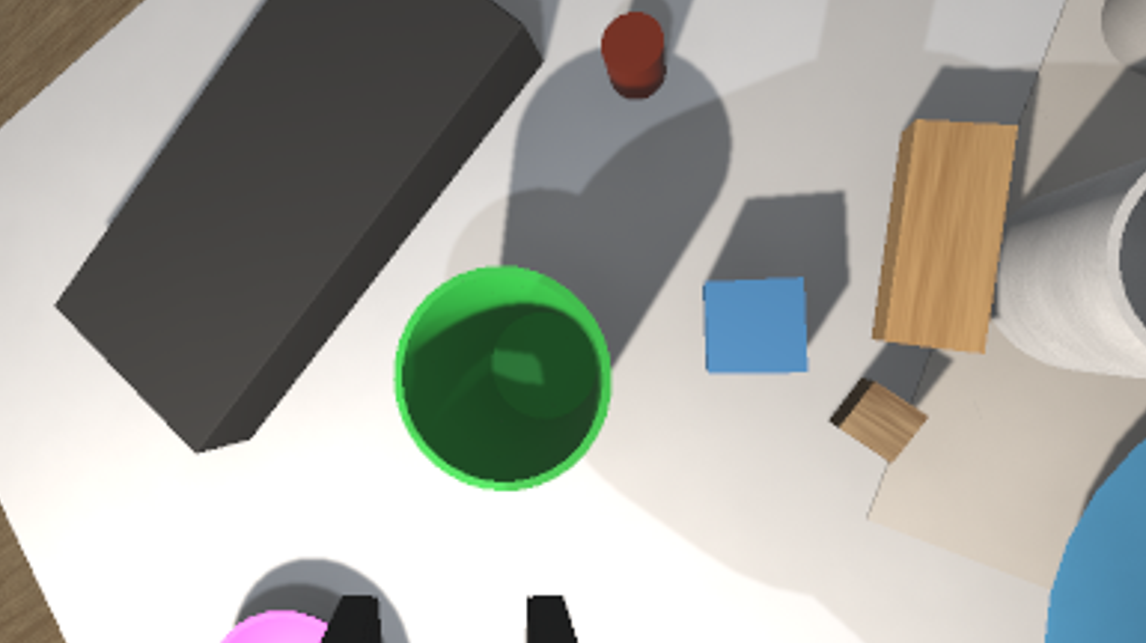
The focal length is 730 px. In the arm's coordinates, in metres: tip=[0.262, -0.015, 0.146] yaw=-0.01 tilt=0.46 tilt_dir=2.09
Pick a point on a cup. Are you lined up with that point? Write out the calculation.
Cup: at (501, 379)
Spot straight below the gripper: (578, 465)
Gap right in the picture ≈ -0.033 m
Gap up in the picture ≈ 0.038 m
Picture right, in the arm's axes = (cos(yaw), sin(yaw)) = (cos(-0.01), sin(-0.01)) = (1.000, -0.010)
Picture up, in the arm's axes = (-sin(yaw), cos(yaw)) = (0.010, 1.000)
Move = gap right × picture right + gap up × picture up = -0.033 × (1.000, -0.010) + 0.038 × (0.010, 1.000) = (-0.033, 0.038) m
Goal = tip + move = (0.262, -0.015) + (-0.033, 0.038) = (0.229, 0.023) m
Distance to move = √((-0.033)² + 0.038²) = 0.050 m
Lined up (within 0.02 m)? 0.050 ≥ 0.02, so no
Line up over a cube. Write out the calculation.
Cube: at (879, 418)
Spot straight below the gripper: (578, 465)
Gap right in the picture ≈ 0.114 m
Gap up in the picture ≈ 0.026 m
Picture right, in the arm's axes = (cos(yaw), sin(yaw)) = (cos(-0.01), sin(-0.01)) = (1.000, -0.010)
Picture up, in the arm's axes = (-sin(yaw), cos(yaw)) = (0.010, 1.000)
Move = gap right × picture right + gap up × picture up = 0.114 × (1.000, -0.010) + 0.026 × (0.010, 1.000) = (0.114, 0.025) m
Goal = tip + move = (0.262, -0.015) + (0.114, 0.025) = (0.376, 0.010) m
Distance to move = √(0.114² + 0.025²) = 0.117 m
Lined up already (within 0.02 m)? 0.117 ≥ 0.02, so no
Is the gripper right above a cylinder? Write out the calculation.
Cylinder: at (635, 55)
Spot straight below the gripper: (578, 465)
Gap right in the picture ≈ 0.028 m
Gap up in the picture ≈ 0.165 m
Picture right, in the arm's axes = (cos(yaw), sin(yaw)) = (cos(-0.01), sin(-0.01)) = (1.000, -0.010)
Picture up, in the arm's axes = (-sin(yaw), cos(yaw)) = (0.010, 1.000)
Move = gap right × picture right + gap up × picture up = 0.028 × (1.000, -0.010) + 0.165 × (0.010, 1.000) = (0.030, 0.165) m
Goal = tip + move = (0.262, -0.015) + (0.030, 0.165) = (0.292, 0.150) m
Distance to move = √(0.030² + 0.165²) = 0.168 m
Lined up (within 0.02 m)? 0.168 ≥ 0.02, so no
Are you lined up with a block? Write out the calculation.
Block: at (754, 325)
Spot straight below the gripper: (578, 465)
Gap right in the picture ≈ 0.070 m
Gap up in the picture ≈ 0.061 m
Picture right, in the arm's axes = (cos(yaw), sin(yaw)) = (cos(-0.01), sin(-0.01)) = (1.000, -0.010)
Picture up, in the arm's axes = (-sin(yaw), cos(yaw)) = (0.010, 1.000)
Move = gap right × picture right + gap up × picture up = 0.070 × (1.000, -0.010) + 0.061 × (0.010, 1.000) = (0.071, 0.060) m
Goal = tip + move = (0.262, -0.015) + (0.071, 0.060) = (0.333, 0.045) m
Distance to move = √(0.071² + 0.060²) = 0.093 m
Lined up (within 0.02 m)? 0.093 ≥ 0.02, so no
